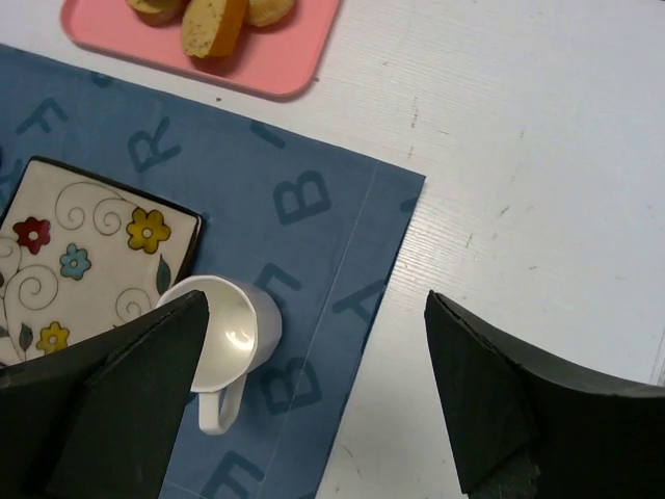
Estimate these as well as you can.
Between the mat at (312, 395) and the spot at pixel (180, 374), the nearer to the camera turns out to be the spot at pixel (180, 374).
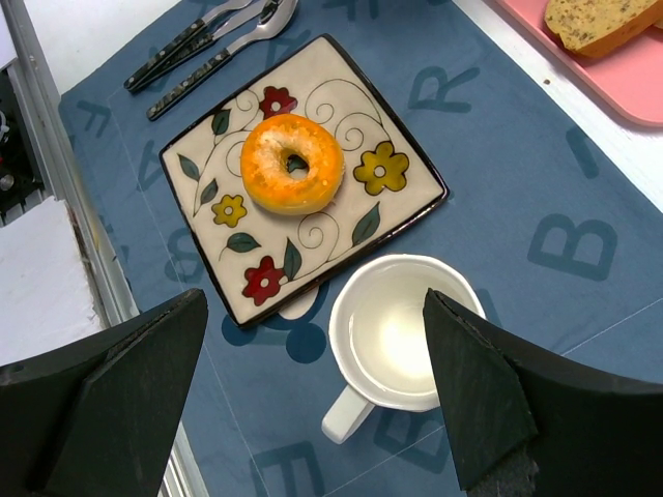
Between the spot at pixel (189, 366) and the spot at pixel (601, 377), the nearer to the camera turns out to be the spot at pixel (601, 377).
